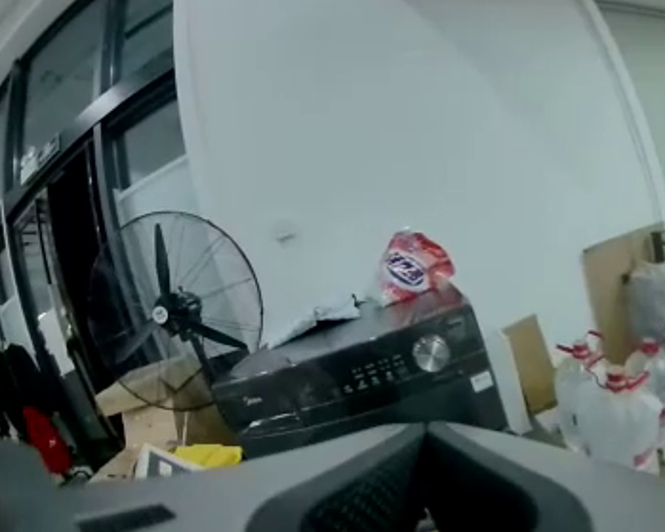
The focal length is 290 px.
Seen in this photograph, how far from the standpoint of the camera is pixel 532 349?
1105mm

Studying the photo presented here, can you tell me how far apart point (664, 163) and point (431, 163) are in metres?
1.613

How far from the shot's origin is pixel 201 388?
1.561 meters

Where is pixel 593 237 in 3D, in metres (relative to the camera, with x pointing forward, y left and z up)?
(1.048, -1.279, 0.168)

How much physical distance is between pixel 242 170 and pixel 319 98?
49.2 cm

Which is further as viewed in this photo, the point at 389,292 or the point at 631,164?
the point at 631,164

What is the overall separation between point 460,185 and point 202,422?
1779mm

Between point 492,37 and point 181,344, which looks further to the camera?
point 181,344

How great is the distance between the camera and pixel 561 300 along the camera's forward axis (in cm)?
110.0

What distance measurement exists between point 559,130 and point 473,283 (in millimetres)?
915

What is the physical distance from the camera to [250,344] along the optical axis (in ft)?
3.851

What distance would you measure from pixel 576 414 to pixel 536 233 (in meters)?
0.836

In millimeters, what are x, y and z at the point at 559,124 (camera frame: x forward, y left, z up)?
(1064, -1075, 748)

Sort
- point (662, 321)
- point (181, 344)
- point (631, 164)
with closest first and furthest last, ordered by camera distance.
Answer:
point (662, 321)
point (631, 164)
point (181, 344)

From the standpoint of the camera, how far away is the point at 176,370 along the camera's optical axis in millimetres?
1552

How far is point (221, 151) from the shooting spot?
1.420m

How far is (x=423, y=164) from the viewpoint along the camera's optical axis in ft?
4.011

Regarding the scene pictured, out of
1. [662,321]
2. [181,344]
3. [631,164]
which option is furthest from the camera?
[181,344]

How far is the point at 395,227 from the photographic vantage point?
126.7 centimetres

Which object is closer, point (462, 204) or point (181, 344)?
point (462, 204)

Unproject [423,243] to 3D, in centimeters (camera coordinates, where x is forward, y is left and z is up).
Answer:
(78.0, -25.3, 6.7)

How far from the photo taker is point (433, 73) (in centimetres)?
118.7

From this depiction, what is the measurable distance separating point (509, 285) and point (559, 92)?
1.069m
